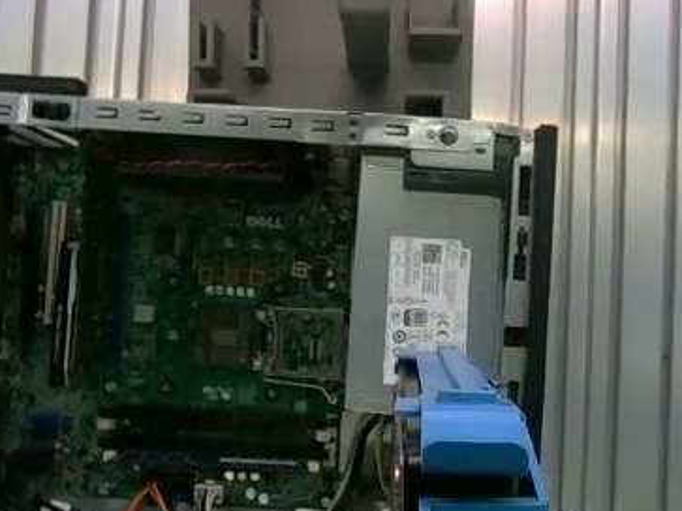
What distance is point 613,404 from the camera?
0.541 meters

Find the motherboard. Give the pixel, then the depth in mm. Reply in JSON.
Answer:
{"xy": [190, 292], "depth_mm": 541}

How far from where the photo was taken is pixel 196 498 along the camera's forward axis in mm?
509

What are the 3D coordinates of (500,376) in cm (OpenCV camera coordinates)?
(8.3, 6.3, 38.2)

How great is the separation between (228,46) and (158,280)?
17.9cm

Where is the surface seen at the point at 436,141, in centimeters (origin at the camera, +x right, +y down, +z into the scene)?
(5.0, -5.9, 38.3)

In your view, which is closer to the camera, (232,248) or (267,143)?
(267,143)

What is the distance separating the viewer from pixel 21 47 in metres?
0.577

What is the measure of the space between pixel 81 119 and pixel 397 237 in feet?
0.563

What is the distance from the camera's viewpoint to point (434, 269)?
39.2 centimetres

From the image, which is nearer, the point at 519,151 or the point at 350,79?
the point at 519,151

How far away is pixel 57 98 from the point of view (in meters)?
0.393

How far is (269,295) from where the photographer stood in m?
0.537

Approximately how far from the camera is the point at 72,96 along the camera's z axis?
0.390 m

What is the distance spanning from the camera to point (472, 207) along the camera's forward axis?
39.3 centimetres

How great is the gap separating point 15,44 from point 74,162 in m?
0.108

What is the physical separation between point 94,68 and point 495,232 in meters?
0.345

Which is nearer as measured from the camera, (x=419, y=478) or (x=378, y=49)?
(x=419, y=478)
